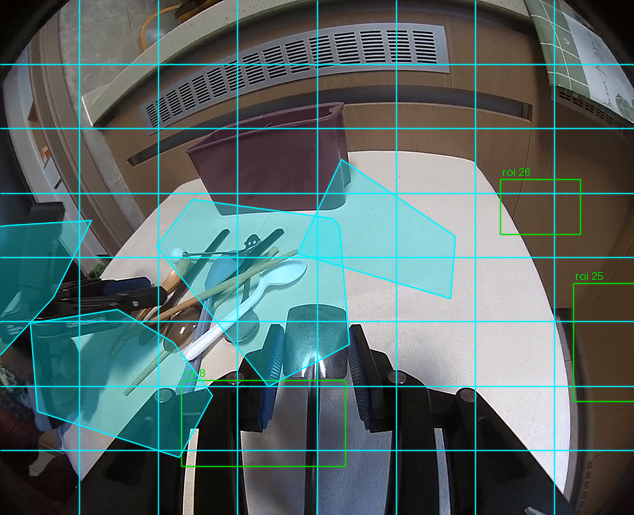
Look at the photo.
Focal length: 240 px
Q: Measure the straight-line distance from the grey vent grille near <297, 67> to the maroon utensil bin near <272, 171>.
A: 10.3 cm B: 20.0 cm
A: B
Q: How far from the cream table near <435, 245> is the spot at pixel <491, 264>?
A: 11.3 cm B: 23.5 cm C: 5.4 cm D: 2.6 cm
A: C
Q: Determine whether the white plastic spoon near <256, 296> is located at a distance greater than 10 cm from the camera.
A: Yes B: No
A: A
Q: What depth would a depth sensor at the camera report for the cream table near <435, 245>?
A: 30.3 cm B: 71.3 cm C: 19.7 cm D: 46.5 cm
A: C
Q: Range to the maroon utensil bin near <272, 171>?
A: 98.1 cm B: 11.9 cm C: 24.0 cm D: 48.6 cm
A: C
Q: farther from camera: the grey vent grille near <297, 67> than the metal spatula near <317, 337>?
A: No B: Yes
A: B
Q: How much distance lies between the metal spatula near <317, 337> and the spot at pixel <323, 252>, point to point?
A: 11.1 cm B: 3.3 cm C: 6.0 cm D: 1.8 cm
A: A
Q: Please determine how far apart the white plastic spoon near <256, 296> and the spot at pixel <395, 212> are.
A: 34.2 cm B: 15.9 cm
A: B
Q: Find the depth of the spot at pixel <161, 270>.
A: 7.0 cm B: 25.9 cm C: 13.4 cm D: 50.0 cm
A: B
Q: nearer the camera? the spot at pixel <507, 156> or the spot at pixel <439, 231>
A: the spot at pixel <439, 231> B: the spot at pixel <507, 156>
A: A
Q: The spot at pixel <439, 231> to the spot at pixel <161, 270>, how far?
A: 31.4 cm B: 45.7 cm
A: A
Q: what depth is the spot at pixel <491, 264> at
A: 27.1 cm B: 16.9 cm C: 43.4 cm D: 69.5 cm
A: B
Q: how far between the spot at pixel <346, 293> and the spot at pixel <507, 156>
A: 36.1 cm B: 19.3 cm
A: A
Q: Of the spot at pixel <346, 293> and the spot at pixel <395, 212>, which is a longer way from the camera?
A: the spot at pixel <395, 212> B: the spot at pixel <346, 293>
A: A
